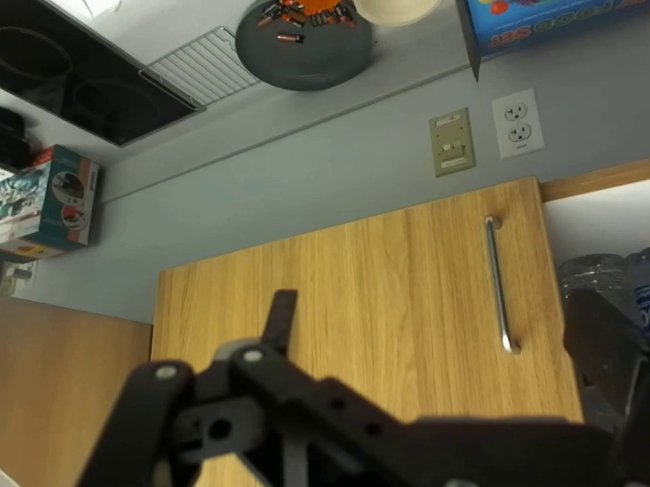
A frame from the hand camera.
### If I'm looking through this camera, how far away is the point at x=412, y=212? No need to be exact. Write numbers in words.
Forty-six centimetres.

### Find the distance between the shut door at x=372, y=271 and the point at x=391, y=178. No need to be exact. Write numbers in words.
Forty-nine centimetres.

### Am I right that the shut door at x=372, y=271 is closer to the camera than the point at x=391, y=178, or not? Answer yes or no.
Yes.

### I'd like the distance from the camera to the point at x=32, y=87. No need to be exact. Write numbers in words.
One hundred six centimetres.

